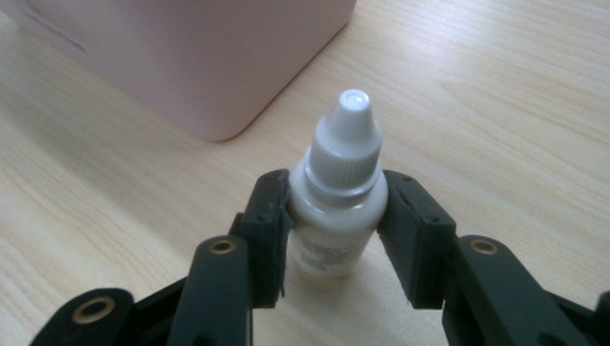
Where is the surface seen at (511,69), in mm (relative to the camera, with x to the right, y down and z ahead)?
(128, -64, 191)

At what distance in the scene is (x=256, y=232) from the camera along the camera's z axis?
7.2cm

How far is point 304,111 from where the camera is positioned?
0.180 metres

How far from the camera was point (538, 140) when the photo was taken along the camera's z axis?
0.167 meters

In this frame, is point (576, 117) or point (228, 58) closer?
point (228, 58)

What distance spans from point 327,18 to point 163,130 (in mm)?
115

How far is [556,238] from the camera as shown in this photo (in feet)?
0.469

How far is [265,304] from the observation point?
0.246ft

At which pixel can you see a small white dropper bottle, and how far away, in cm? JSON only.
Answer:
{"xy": [338, 195], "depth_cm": 7.7}

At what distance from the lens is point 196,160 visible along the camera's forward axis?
16.8 centimetres

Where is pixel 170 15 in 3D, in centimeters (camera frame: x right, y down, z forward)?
(-4.5, -5.4, 10.5)

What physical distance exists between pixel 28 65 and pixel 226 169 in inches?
6.55

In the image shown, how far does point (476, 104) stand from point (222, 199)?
15.2 centimetres

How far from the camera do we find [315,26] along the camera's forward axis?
0.178m

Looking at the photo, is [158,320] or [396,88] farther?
[396,88]

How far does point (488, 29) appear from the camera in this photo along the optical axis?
0.208 m

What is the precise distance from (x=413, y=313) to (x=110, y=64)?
19.1 cm

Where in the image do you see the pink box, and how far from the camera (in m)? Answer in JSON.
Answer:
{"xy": [194, 49], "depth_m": 0.120}
